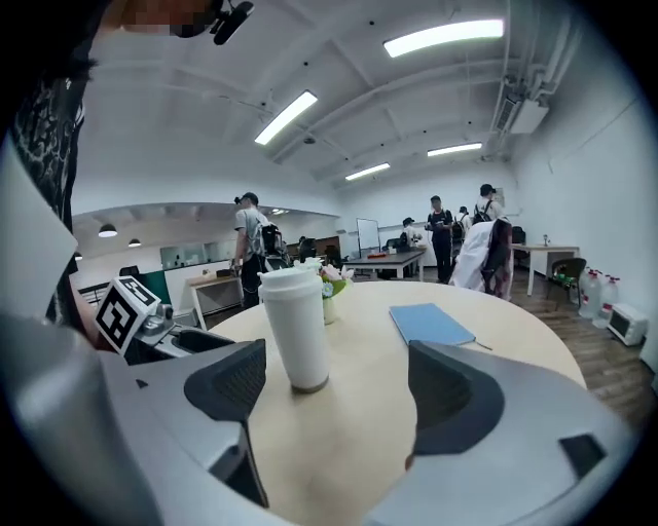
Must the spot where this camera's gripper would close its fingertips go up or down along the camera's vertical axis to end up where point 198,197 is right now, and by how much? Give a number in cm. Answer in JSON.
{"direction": "up", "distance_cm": 137.0}

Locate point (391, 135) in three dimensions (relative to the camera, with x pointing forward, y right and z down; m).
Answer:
(2.959, 1.405, -3.126)

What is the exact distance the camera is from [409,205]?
4401mm

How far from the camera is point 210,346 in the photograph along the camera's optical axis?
0.195 m

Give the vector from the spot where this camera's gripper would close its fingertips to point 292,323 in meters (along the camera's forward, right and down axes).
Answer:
(0.075, -0.043, 0.019)

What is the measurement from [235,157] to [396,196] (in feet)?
15.274

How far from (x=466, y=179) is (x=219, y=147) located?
628.8 cm

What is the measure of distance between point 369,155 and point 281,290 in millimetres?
4865

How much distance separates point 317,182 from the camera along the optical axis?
477.8 centimetres

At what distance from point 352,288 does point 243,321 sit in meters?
0.523

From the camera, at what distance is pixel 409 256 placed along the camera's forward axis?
1.958 meters

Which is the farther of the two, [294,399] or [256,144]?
[256,144]

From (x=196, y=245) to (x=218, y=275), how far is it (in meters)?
1.845

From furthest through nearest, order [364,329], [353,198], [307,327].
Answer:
1. [353,198]
2. [364,329]
3. [307,327]

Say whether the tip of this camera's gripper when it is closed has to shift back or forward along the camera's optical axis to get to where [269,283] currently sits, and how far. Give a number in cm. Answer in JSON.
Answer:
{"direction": "forward", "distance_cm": 7.1}

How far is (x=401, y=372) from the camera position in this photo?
0.226 metres

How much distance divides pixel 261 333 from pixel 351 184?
5.964 m

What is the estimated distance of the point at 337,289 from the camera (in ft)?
1.408

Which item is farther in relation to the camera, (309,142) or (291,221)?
(291,221)

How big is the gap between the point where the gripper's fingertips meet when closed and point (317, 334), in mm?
105

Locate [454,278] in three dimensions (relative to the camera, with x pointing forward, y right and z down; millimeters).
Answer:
(778, 723, 84)

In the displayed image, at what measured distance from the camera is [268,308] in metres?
0.185

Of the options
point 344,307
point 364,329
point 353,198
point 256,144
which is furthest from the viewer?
point 353,198

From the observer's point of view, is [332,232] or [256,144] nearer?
[256,144]

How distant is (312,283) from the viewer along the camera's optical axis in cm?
19.1

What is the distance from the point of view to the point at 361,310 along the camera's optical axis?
0.509 metres

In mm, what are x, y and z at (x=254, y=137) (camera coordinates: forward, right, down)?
(2614, -1714, -2800)
